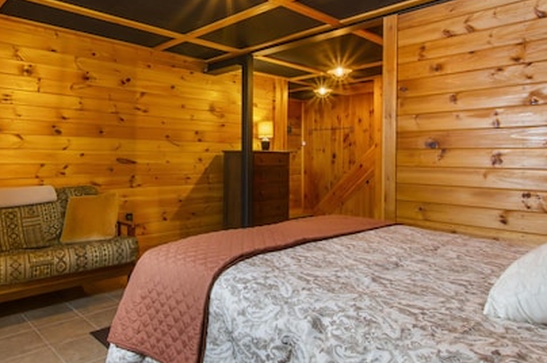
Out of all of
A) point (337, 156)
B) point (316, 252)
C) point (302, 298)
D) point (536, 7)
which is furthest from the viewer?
point (337, 156)

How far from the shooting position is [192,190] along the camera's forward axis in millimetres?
4670

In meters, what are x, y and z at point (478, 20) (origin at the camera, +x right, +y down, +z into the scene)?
(1.38, -1.11, 2.90)

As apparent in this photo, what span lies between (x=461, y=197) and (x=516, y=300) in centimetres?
200

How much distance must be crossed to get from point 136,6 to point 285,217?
303cm

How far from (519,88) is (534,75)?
106 mm

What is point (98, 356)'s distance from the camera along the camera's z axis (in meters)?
2.17

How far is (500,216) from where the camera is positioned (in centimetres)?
289

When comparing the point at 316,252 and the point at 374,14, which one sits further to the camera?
the point at 374,14

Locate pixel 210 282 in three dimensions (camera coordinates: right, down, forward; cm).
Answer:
(-23, 35, 138)

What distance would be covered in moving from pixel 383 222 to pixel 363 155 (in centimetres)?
375

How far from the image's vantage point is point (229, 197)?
4.82 m

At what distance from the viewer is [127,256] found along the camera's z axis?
300 cm

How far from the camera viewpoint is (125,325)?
1.55m

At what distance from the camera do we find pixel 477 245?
84.0 inches

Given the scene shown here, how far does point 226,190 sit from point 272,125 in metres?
1.31

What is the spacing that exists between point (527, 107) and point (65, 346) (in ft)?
10.6

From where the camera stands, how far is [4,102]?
305 centimetres

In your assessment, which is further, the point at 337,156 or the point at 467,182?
the point at 337,156

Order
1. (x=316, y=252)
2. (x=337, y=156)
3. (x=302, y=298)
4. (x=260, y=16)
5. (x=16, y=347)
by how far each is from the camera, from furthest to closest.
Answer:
(x=337, y=156)
(x=260, y=16)
(x=16, y=347)
(x=316, y=252)
(x=302, y=298)

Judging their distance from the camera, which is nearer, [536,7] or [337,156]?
[536,7]

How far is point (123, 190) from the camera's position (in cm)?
397

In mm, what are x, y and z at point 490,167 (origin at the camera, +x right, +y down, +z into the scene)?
(1436, -105, 2911)
